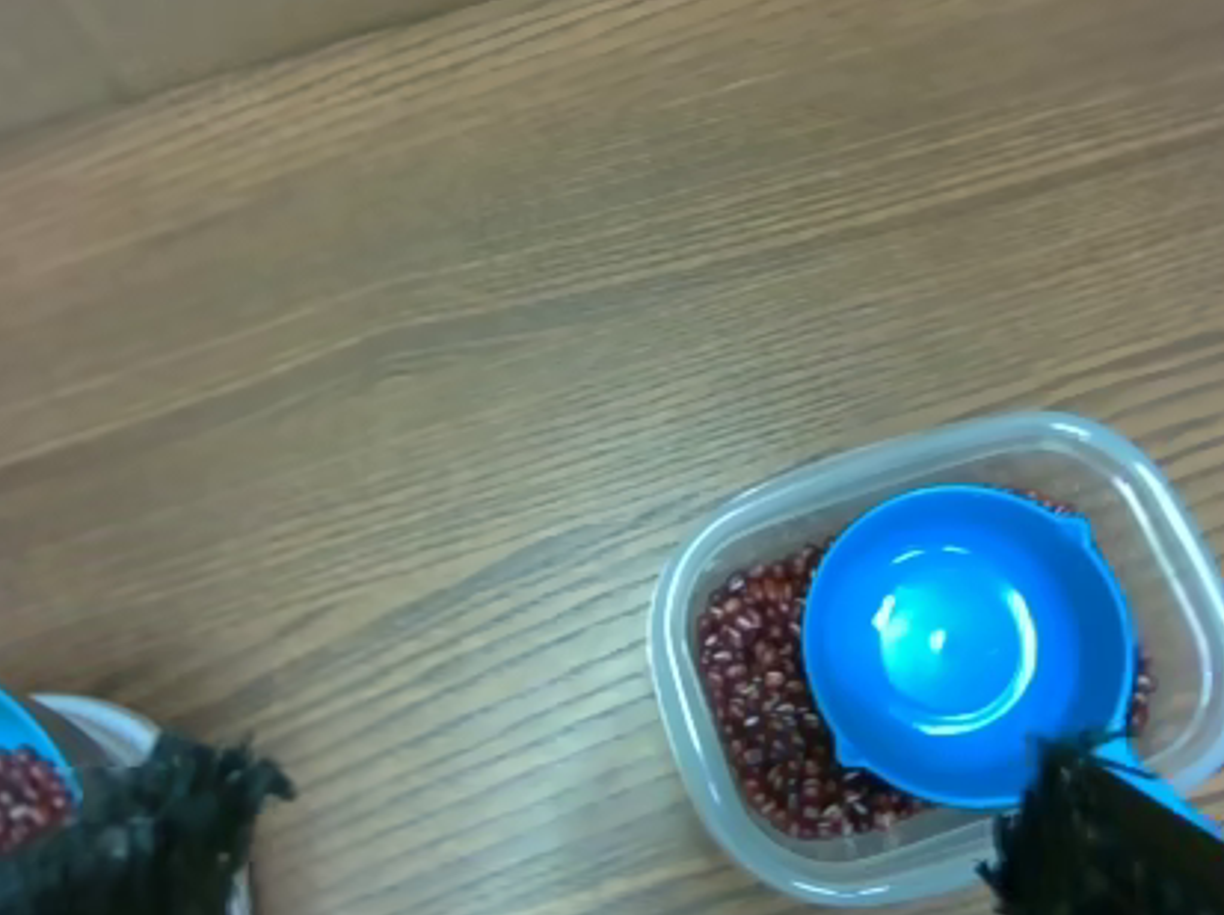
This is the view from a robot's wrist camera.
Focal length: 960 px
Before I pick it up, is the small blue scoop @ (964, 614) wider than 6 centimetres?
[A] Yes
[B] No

[A] Yes

